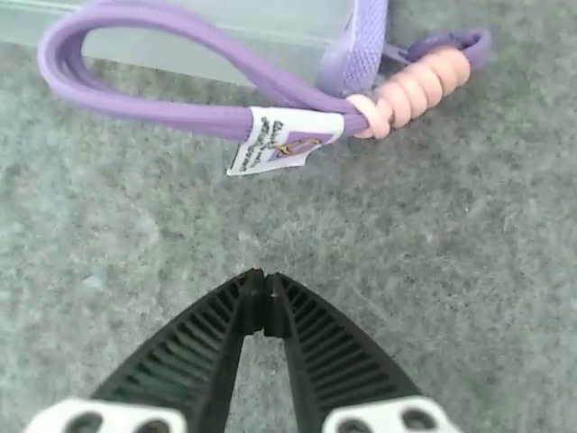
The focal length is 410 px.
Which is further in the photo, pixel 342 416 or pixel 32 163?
pixel 32 163

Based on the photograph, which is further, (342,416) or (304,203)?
(304,203)

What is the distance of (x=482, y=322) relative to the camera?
140mm

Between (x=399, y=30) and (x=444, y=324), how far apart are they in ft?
0.355

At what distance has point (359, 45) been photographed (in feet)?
0.453

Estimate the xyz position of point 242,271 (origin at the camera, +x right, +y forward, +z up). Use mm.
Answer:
(-19, 141, -19)

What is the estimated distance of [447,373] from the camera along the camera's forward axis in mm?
137

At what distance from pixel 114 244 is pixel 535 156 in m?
0.153

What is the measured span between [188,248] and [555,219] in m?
0.130

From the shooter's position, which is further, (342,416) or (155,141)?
(155,141)

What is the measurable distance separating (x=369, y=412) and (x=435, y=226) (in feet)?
0.273

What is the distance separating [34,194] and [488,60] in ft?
0.562

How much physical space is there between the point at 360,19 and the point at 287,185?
0.062m

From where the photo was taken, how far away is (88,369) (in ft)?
0.446

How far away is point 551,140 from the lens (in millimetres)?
149

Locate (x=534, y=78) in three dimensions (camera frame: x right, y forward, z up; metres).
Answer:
(0.088, 0.152, 0.051)

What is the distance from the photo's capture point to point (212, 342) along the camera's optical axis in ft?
0.324

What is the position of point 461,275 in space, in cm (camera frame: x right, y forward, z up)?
(5.7, 14.2, -2.0)

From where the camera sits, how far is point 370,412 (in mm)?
76

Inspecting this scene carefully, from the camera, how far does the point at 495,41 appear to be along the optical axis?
0.503 ft

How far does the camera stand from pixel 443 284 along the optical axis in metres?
0.141
